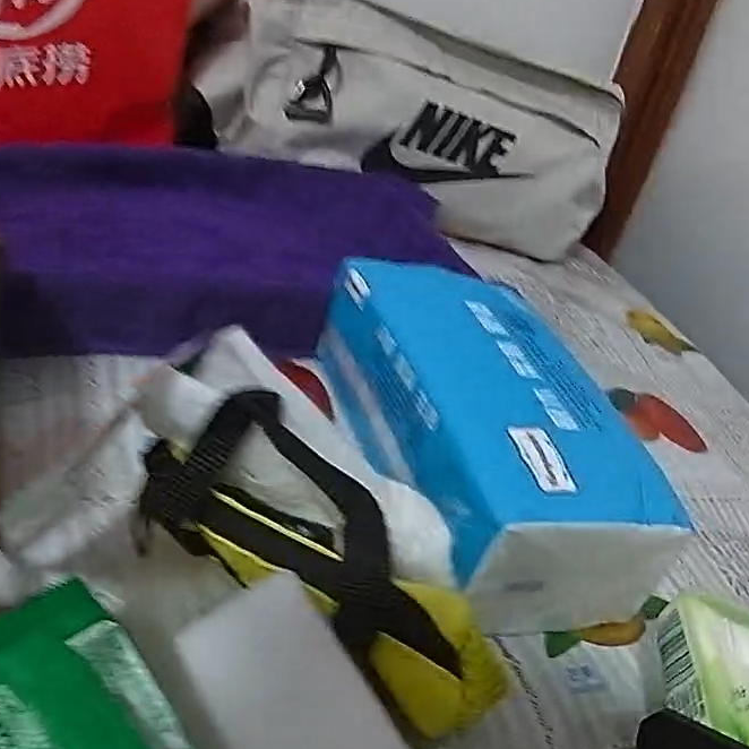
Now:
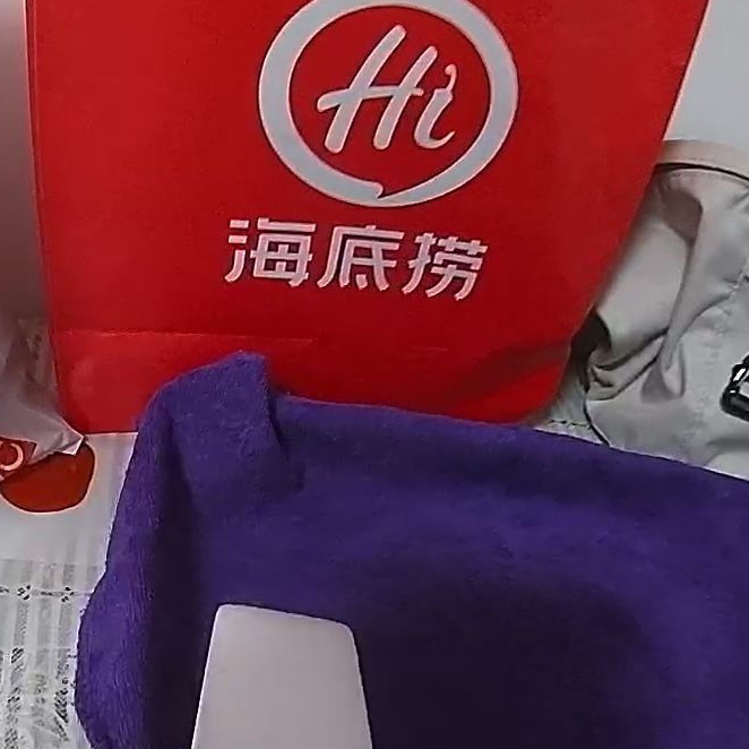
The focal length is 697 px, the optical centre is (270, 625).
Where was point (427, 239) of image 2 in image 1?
[52, 51]
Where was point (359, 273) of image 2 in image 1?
[16, 75]
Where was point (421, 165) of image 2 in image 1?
[41, 12]
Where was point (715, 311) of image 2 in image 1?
[278, 66]
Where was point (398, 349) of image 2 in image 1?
[48, 116]
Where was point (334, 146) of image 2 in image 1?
out of view
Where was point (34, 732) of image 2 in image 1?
out of view
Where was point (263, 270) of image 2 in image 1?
out of view
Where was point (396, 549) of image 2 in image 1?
[39, 209]
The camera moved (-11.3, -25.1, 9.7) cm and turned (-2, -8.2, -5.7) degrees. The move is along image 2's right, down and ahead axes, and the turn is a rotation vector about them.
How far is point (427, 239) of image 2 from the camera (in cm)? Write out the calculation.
In image 1: (52, 51)
Lens distortion: too large to triangulate
Estimated depth ~ 21.9 cm
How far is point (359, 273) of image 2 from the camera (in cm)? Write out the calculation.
In image 1: (16, 75)
Lens distortion: too large to triangulate
Estimated depth ~ 23.1 cm
